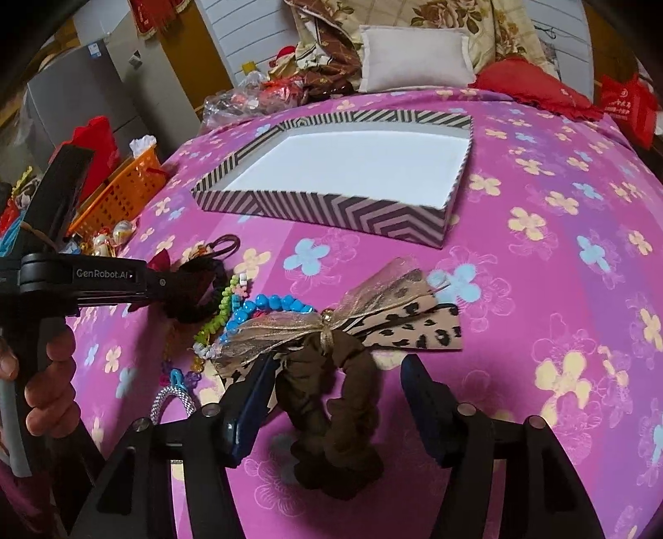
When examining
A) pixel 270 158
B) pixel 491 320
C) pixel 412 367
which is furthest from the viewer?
pixel 270 158

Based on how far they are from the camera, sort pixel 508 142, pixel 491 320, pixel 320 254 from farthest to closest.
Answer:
1. pixel 508 142
2. pixel 320 254
3. pixel 491 320

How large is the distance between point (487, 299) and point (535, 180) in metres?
0.186

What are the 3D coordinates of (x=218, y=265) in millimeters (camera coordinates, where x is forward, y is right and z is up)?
(207, -101, 26)

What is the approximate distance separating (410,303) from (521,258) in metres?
0.107

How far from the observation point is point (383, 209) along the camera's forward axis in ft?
0.558

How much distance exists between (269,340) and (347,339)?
0.041 metres

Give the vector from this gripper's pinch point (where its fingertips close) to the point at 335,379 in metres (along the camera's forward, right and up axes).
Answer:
(0.011, 0.000, -0.012)

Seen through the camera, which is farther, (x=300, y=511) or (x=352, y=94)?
(x=352, y=94)

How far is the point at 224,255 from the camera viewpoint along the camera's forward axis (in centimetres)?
24.1

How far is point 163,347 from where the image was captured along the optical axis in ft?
0.635

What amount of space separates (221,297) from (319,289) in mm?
83

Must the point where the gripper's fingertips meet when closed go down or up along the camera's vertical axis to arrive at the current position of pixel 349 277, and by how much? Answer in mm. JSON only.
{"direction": "up", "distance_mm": 49}

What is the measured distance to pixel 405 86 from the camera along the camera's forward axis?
2.011 ft

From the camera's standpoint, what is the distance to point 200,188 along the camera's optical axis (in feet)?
1.011

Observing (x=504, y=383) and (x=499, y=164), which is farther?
(x=499, y=164)

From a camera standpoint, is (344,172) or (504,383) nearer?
(504,383)

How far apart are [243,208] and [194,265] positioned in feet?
0.296

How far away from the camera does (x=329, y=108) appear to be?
500 mm

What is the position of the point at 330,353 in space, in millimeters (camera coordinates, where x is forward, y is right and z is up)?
(130, -2, -30)

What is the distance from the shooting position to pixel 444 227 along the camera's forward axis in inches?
6.37

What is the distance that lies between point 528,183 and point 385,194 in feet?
0.532

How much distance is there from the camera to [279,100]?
28.13 inches

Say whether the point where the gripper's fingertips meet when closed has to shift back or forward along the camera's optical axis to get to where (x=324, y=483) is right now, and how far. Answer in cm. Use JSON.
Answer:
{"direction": "back", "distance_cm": 2.9}

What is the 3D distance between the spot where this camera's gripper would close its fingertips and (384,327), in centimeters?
3.4

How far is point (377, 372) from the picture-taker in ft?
0.450

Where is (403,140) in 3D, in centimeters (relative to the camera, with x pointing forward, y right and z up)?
(28.9, 9.4, 20.6)
